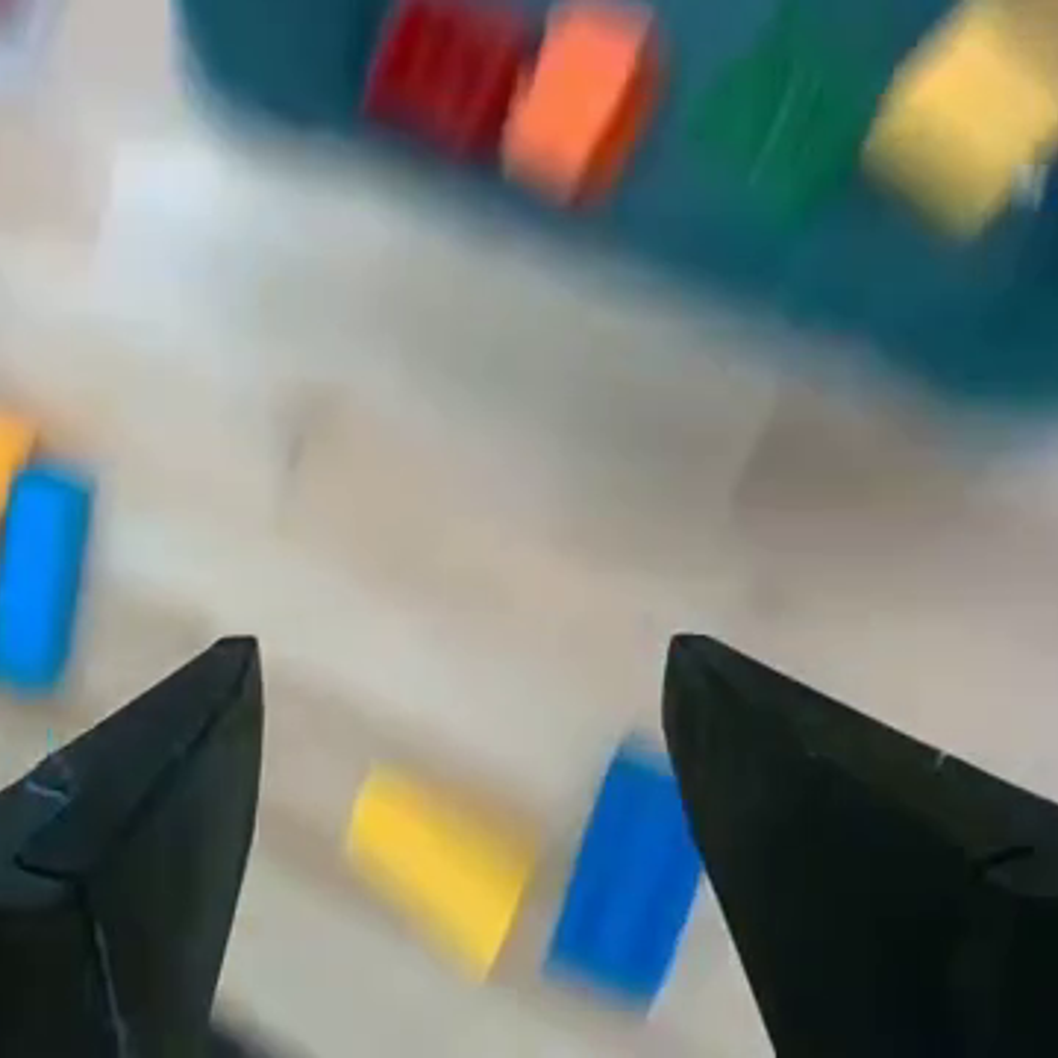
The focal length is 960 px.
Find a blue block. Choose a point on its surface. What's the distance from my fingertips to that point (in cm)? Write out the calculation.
Where the fingertips would meet: pixel (486, 685), depth ≈ 10.9 cm
Blue block: pixel (639, 862), depth ≈ 25.5 cm
Ahead = object depth − fingertip depth = 25.5 − 10.9 = 14.6 cm
Right of the fingertips ≈ 5.5 cm
Down from the fingertips ≈ 7.3 cm
Total distance = √(ahead² + right² + down²) = √(14.6² + 5.5² + 7.3²) = 17.2 cm
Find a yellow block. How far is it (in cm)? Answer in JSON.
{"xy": [448, 865], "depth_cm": 28.1}
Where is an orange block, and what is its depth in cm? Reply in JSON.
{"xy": [586, 101], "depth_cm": 21.7}
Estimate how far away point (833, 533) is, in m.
0.245
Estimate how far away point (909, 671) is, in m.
0.243
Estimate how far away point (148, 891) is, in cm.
6.8
